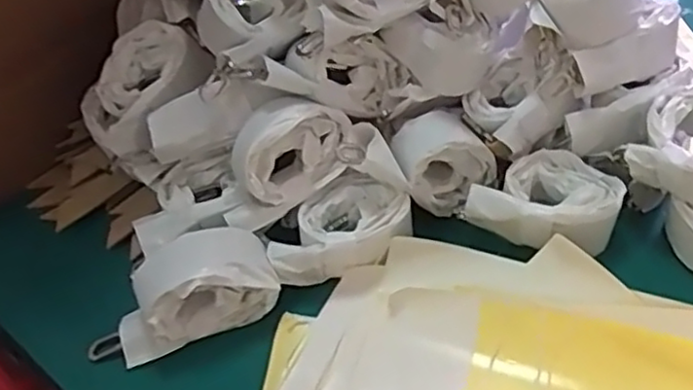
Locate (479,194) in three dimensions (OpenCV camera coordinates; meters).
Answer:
(0.104, -0.001, 0.512)

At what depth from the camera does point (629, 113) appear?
0.513m

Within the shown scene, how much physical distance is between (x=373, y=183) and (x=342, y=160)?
0.040 m

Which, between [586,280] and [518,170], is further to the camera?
[518,170]

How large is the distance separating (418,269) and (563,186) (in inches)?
5.31

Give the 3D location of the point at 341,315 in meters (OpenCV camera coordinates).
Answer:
(-0.002, 0.090, 0.517)

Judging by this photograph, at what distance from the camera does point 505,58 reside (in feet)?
1.807

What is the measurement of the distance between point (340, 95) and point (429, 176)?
10.2 centimetres

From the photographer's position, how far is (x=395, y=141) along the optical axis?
0.544 meters

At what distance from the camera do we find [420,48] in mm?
511

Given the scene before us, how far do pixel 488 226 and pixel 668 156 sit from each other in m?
0.146

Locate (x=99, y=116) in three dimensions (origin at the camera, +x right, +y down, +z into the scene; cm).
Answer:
(-22.0, -7.3, 64.9)

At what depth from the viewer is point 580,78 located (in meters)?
0.505

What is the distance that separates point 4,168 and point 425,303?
0.415 meters

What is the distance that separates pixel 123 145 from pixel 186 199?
7.8 centimetres

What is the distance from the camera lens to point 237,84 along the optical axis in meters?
0.547

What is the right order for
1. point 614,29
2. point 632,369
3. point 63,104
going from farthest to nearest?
point 63,104
point 614,29
point 632,369

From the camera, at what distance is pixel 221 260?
490mm

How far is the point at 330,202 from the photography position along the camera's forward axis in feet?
1.788

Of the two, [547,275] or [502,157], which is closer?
[547,275]

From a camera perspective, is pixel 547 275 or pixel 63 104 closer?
pixel 547 275

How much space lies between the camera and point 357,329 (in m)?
0.507

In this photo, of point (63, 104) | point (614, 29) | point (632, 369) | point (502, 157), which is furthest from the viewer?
point (63, 104)
